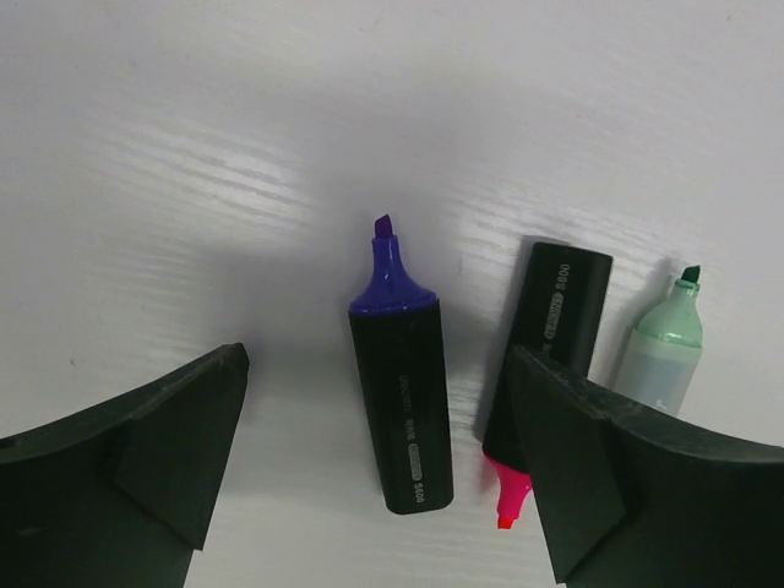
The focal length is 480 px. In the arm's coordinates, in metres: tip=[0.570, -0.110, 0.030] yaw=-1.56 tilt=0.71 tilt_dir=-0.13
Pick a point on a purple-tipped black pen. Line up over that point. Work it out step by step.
Purple-tipped black pen: pixel (401, 399)
Spot straight below the gripper: (376, 353)
Error right in the picture: about 0.007 m
Error up in the picture: about -0.013 m
Picture right, in the arm's axes = (cos(yaw), sin(yaw)) = (cos(-1.56), sin(-1.56)) = (0.011, -1.000)
Picture up, in the arm's axes = (-sin(yaw), cos(yaw)) = (1.000, 0.011)
Move = error right * picture right + error up * picture up = 0.007 * (0.011, -1.000) + (-0.013) * (1.000, 0.011) = (-0.013, -0.007) m
New position = tip + move = (0.570, -0.110) + (-0.013, -0.007) = (0.557, -0.117) m
Distance to move = sqrt((-0.013)^2 + (-0.007)^2) = 0.015 m
Lined up to begin with (within 0.02 m)? 0.015 < 0.02, so yes
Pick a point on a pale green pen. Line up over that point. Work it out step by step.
Pale green pen: pixel (658, 355)
Spot straight below the gripper: (376, 353)
Error right in the picture: about 0.091 m
Error up in the picture: about -0.003 m
Picture right, in the arm's axes = (cos(yaw), sin(yaw)) = (cos(-1.56), sin(-1.56)) = (0.011, -1.000)
Picture up, in the arm's axes = (-sin(yaw), cos(yaw)) = (1.000, 0.011)
Move = error right * picture right + error up * picture up = 0.091 * (0.011, -1.000) + (-0.003) * (1.000, 0.011) = (-0.002, -0.091) m
New position = tip + move = (0.570, -0.110) + (-0.002, -0.091) = (0.568, -0.201) m
Distance to move = sqrt((-0.002)^2 + (-0.091)^2) = 0.091 m
Lined up to begin with (within 0.02 m)? 0.091 >= 0.02, so no
